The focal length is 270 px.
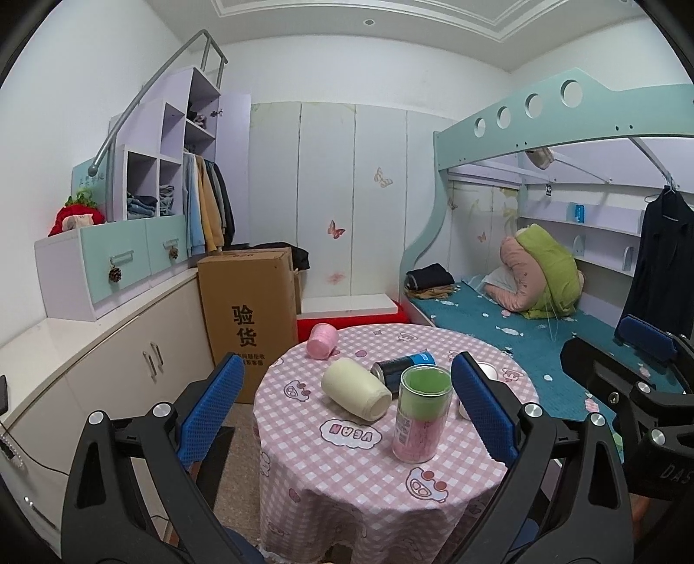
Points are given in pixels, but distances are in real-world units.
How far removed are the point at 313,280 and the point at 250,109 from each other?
134.2 centimetres

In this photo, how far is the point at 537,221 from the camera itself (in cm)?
175.9

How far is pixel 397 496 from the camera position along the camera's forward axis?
24.4cm

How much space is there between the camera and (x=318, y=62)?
154.2cm

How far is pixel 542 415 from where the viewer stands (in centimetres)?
6.0

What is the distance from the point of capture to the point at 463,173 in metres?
1.826

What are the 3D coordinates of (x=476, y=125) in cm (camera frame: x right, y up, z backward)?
(74.5, 89.1, -123.2)

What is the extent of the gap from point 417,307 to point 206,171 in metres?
1.571

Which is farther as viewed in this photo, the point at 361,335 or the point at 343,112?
the point at 343,112

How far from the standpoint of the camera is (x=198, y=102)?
1.391 m

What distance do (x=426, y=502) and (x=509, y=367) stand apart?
387 millimetres

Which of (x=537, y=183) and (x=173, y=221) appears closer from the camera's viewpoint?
(x=173, y=221)

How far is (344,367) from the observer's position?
0.425m

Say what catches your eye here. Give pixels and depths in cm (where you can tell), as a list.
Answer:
- clear green-and-pink cup (420, 413)
- cream cup (356, 388): 39.0 cm
- pink checked cloth (347, 469): 29.4 cm
- cardboard box (250, 313): 120.0 cm
- blue-black can (404, 363)
- pink cup (322, 341): 57.6 cm

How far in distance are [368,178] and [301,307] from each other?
3.342ft

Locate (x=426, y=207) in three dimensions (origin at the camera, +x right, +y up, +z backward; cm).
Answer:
(59.4, 54.4, -191.3)

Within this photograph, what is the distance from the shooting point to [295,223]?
5.984 feet

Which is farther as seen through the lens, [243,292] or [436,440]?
[243,292]
